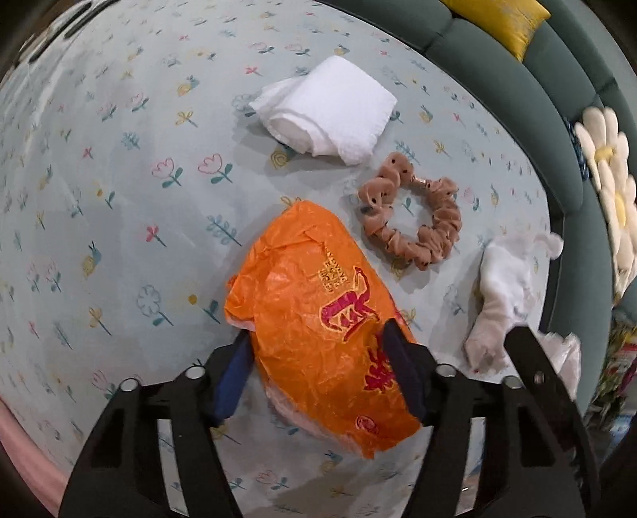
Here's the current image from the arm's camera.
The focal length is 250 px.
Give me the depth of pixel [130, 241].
107 mm
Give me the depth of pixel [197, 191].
121 mm
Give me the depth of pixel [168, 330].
108 mm
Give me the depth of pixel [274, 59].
145 mm
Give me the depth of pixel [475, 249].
164 mm
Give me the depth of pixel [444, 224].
143 mm
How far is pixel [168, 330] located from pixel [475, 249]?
214 mm
